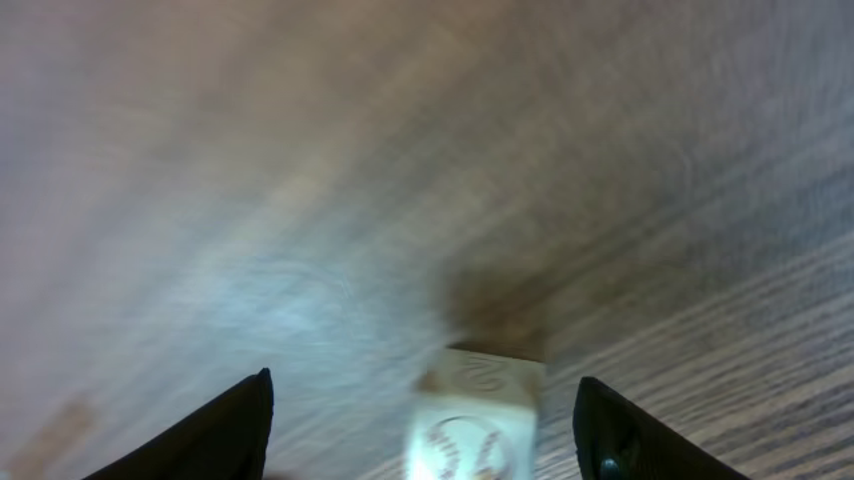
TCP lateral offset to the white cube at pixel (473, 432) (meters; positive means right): +0.012
